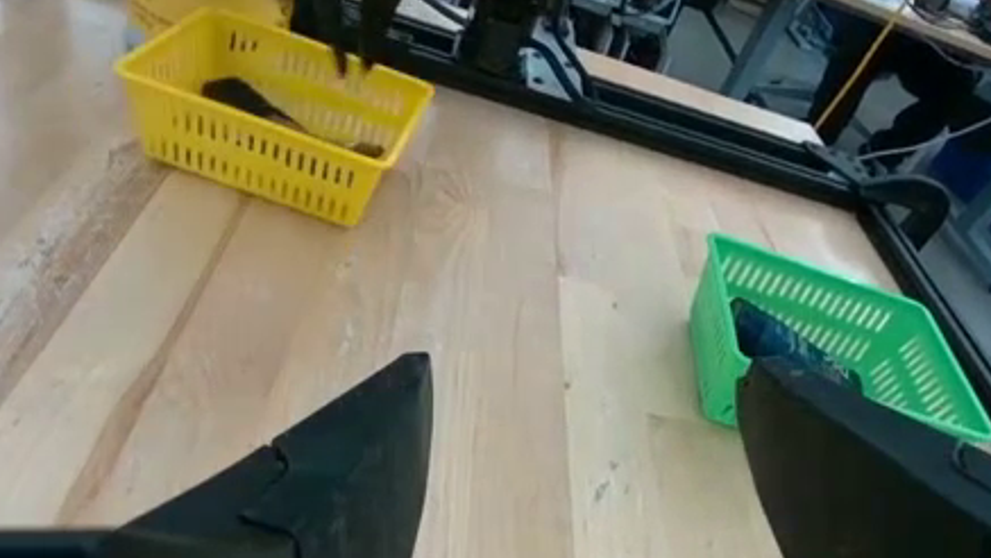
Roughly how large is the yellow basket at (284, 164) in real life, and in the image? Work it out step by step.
Actual size ~ 16.5 cm
Edge pixels: (121, 59), (397, 158)
Apparent size = sqrt((397 - 121)**2 + (158 - 59)**2) = 293 px
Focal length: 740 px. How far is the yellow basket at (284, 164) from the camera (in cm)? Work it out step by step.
Depth = focal length * actual size / apparent size = 740 * 16.5 / 293 = 41.7 cm
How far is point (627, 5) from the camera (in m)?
2.176
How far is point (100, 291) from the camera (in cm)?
33.2
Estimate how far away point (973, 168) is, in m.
3.119
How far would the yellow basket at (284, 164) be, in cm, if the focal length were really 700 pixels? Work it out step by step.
Depth = focal length * actual size / apparent size = 700 * 16.5 / 293 = 39.4 cm
